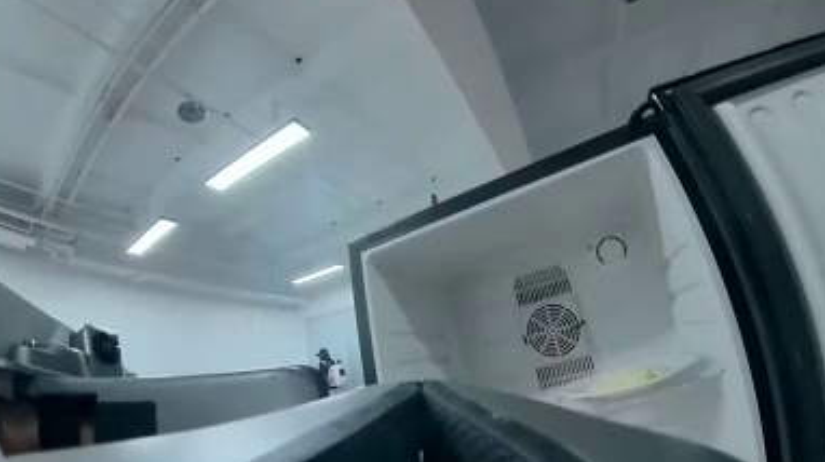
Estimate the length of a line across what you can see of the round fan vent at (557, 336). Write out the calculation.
True span ≈ 8.3 cm
Edges: (533, 312), (572, 350)
Span in the image = √((572 - 533)² + (350 - 312)²) = 54 px
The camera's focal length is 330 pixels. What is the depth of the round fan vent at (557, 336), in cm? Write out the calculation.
Distance from the camera = focal length · true span / span in the image = 330 · 8.3 / 54 = 50.7 cm
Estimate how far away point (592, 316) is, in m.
0.446
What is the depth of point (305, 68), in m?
2.584
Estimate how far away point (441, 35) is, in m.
1.139
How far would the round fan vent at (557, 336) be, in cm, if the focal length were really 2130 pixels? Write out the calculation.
Distance from the camera = focal length · true span / span in the image = 2130 · 8.3 / 54 = 327.4 cm
